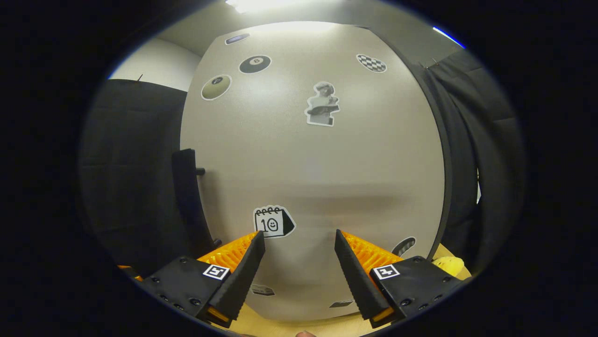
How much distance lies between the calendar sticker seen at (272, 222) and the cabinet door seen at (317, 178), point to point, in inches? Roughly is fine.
~3 in
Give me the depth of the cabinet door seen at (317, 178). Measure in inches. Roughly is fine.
~6 in
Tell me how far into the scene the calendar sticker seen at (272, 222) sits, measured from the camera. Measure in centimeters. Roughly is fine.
~15 cm
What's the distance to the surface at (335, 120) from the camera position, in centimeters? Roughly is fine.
~15 cm
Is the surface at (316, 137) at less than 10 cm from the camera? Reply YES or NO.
NO
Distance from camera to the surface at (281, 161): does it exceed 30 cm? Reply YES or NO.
NO
